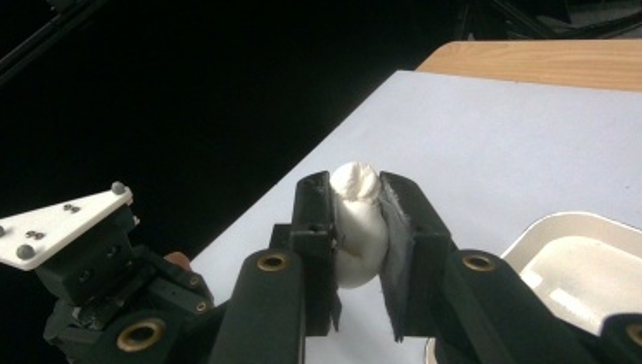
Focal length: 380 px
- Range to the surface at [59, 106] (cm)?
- 80.4 centimeters
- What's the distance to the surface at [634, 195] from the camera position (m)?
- 0.253 meters
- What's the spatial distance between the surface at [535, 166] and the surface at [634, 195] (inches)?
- 2.8 inches
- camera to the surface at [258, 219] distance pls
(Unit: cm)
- 49.5 centimeters
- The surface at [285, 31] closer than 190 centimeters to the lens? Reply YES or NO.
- YES
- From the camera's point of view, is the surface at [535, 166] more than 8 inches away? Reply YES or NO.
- YES
